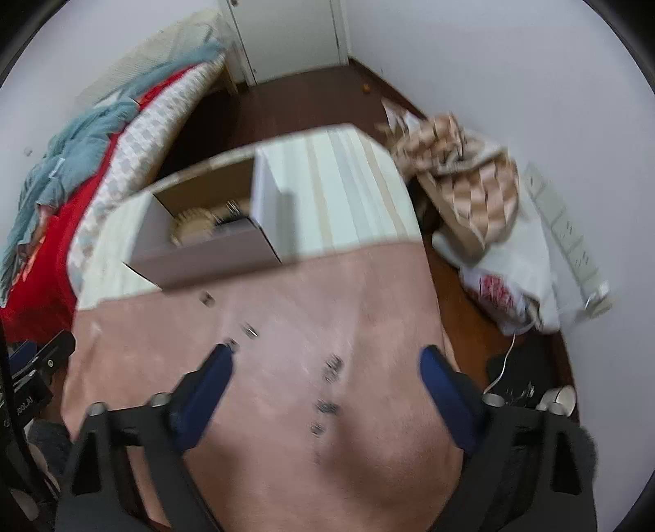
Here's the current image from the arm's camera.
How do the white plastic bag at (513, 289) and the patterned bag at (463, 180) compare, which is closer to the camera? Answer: the white plastic bag
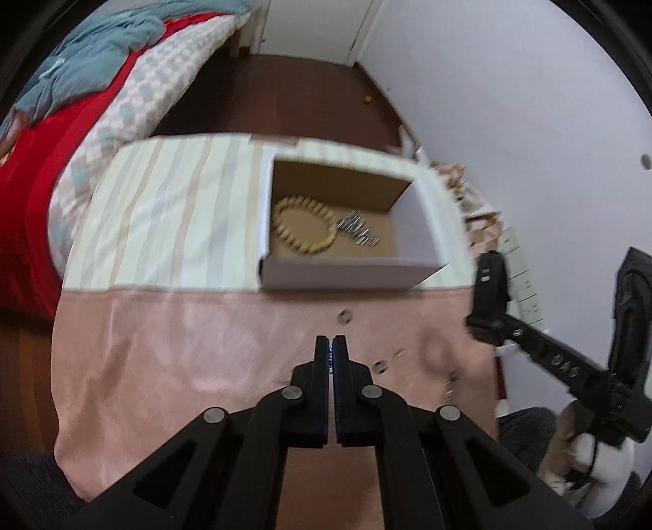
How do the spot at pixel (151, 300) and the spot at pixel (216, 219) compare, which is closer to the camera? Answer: the spot at pixel (151, 300)
